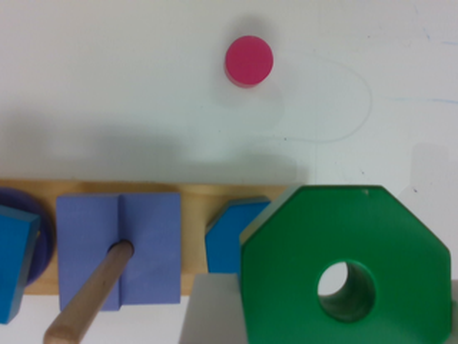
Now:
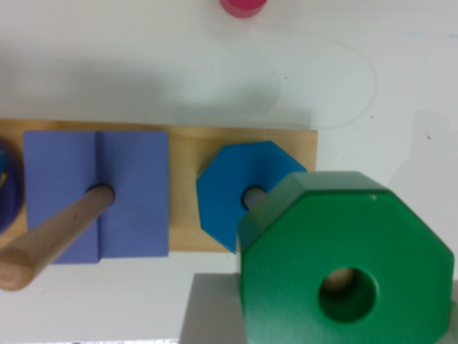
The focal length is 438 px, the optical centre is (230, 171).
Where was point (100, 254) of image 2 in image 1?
[121, 302]
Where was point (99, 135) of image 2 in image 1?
[121, 198]
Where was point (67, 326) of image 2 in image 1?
out of view
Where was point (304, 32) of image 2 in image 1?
[300, 99]
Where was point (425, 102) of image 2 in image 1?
[411, 159]
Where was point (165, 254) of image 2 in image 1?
[178, 299]
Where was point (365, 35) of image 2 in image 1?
[355, 100]
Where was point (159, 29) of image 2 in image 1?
[172, 98]
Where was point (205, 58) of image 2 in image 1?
[213, 122]
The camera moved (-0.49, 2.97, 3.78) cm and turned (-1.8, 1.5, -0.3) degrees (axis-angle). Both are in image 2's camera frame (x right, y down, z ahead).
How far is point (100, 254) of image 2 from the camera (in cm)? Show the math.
In image 1: (121, 302)
Lens distortion: small
With the camera's turn undone = (121, 302) rotated by (1.8, -1.5, 0.3) degrees = (109, 287)
Parallax in y = 287 - 254 = 33 px
Pixels from centre = 287 - 171 = 116 px
Depth = (focal length * move down - pixels from centre * move ahead) / parallax = (438 * 2.97 - 116 * 3.78) / 33 = (1300.86 - 438.48) / 33 = 862.38 / 33 = 26.1 cm
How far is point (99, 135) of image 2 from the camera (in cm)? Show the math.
In image 1: (121, 198)
Lens distortion: small
With the camera's turn undone = (121, 198) rotated by (1.8, -1.5, 0.3) degrees = (109, 184)
Parallax in y = 184 - 135 = 49 px
Pixels from centre = 184 - 171 = 13 px
Depth = (focal length * move down - pixels from centre * move ahead) / parallax = (438 * 2.97 - 13 * 3.78) / 49 = (1300.86 - 49.14) / 49 = 1251.72 / 49 = 25.5 cm
